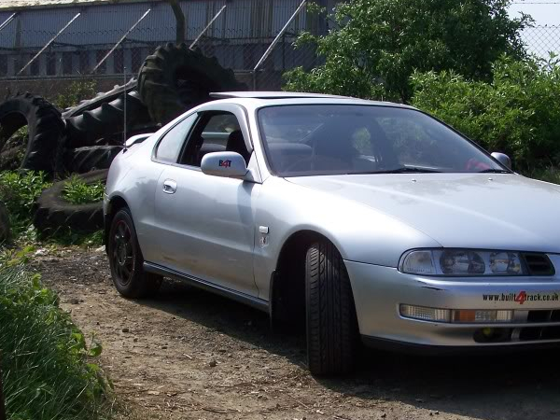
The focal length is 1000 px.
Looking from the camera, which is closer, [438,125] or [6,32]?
[438,125]

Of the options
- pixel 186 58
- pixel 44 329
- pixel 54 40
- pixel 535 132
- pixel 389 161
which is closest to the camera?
pixel 44 329

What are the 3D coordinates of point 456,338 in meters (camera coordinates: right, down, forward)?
(0.78, 0.57, 4.35)

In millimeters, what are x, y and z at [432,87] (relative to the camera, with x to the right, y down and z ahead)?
(1457, -1171, 9544)

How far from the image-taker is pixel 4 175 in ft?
35.1

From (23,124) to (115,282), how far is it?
6.00 metres

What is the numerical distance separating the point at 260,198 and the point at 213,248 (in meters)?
0.55

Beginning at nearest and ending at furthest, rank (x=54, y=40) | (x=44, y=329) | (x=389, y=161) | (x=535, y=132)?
(x=44, y=329), (x=389, y=161), (x=535, y=132), (x=54, y=40)

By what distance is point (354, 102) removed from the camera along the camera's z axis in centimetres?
620

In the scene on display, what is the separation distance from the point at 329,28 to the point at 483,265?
15.4 metres

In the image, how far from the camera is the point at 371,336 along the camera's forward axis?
180 inches

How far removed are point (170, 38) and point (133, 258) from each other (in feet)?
51.3

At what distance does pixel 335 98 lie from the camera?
6.31m

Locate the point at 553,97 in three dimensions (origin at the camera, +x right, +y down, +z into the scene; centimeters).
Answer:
(249, -102, 905)

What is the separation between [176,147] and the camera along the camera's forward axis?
21.3 ft

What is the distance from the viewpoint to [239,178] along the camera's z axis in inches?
220

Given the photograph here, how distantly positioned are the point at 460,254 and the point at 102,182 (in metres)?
6.31

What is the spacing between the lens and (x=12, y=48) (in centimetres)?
2352

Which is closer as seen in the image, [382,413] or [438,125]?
[382,413]

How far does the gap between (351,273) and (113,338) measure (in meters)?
1.75

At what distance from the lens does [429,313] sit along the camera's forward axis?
4.34m

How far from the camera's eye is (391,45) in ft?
37.1

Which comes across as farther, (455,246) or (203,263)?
(203,263)
